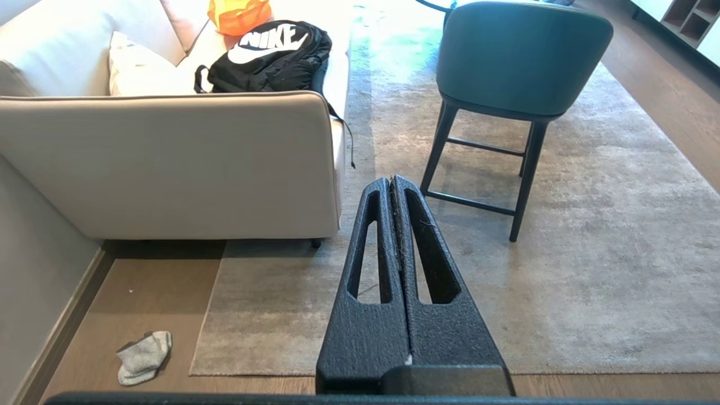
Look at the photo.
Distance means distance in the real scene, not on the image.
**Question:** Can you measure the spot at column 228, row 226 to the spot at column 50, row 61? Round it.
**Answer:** 0.60 metres.

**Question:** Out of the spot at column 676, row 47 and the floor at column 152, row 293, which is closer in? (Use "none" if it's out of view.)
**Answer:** The floor at column 152, row 293.

